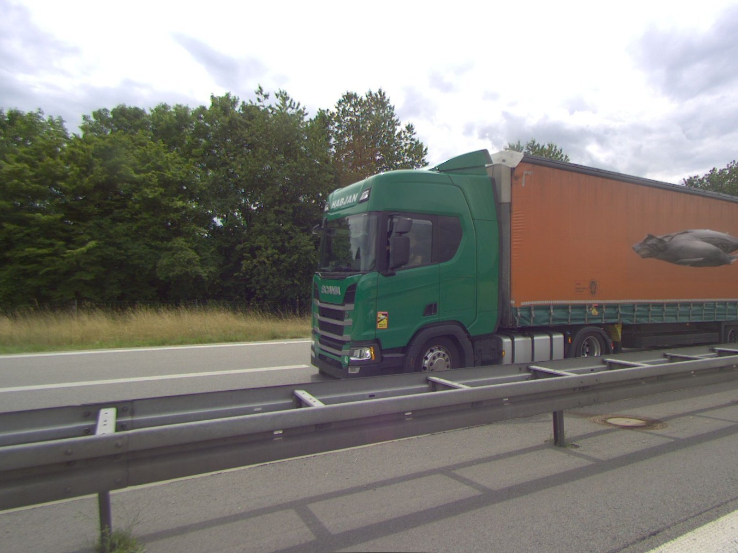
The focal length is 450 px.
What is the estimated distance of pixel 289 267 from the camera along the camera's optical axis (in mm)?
28281

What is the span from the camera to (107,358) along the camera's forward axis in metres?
9.69

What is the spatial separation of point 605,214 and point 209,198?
88.0ft

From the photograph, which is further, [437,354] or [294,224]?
[294,224]

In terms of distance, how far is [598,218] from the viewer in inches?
356

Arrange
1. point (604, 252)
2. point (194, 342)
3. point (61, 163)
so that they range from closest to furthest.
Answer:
1. point (604, 252)
2. point (194, 342)
3. point (61, 163)

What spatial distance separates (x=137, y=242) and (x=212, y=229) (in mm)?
7154

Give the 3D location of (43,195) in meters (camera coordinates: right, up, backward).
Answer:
(-17.90, 4.27, -25.67)

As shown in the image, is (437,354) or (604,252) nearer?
(437,354)

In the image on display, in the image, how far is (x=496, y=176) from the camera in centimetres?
817

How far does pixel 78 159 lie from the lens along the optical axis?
25.5 metres

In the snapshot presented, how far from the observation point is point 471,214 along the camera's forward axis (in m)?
7.66

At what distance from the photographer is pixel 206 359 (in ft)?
32.1

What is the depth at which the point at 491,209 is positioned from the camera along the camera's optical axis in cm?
789

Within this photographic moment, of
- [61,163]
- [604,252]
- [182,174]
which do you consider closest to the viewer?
[604,252]

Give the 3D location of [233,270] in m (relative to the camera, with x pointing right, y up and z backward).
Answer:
(-9.06, 0.41, -30.72)

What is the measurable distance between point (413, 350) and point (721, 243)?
367 inches

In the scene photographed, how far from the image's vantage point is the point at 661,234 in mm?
10109

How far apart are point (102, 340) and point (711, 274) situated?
1658 centimetres

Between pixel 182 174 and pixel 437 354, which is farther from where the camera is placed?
pixel 182 174

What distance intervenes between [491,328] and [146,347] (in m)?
8.27

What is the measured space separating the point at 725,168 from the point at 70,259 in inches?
2061

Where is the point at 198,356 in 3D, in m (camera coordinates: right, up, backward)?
(-3.72, -1.69, -10.02)
